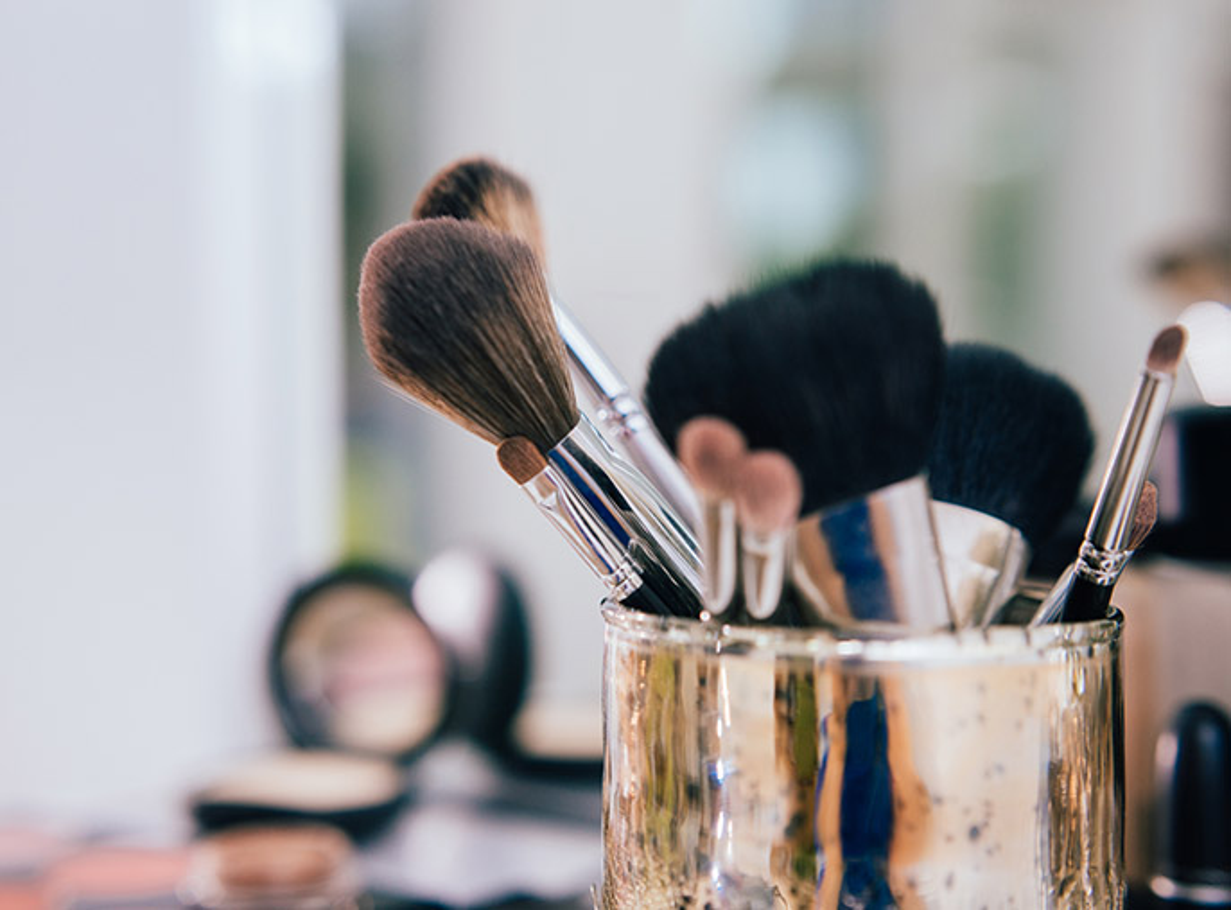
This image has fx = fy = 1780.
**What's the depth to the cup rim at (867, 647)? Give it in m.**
Estimated at 0.274 m.

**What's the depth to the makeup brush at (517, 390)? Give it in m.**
Estimated at 0.297 m.

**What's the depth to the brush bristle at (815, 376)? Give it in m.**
Estimated at 0.276 m.

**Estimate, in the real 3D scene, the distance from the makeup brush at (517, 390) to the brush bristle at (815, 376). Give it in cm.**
Around 5.2 cm.

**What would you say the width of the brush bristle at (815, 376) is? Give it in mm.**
Something like 46 mm.

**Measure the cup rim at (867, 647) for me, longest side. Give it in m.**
Roughly 0.079 m.

